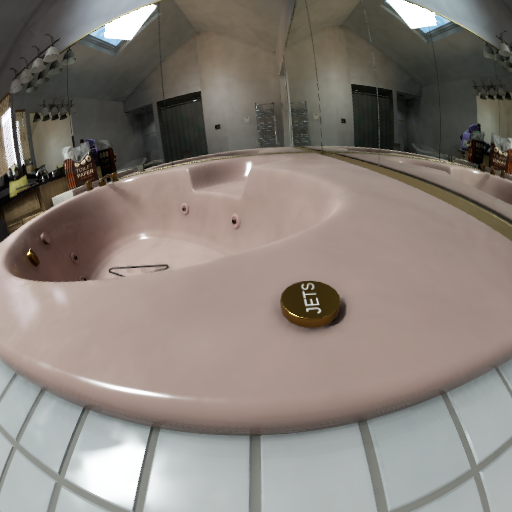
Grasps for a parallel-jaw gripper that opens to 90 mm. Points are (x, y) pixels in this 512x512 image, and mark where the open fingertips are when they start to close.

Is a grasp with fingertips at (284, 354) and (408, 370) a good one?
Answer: No

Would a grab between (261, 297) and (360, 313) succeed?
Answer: Yes

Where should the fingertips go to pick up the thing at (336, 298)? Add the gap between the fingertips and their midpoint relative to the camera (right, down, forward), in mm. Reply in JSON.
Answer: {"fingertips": [[262, 303], [356, 308]], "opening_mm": 58, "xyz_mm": [32, 30, 131]}

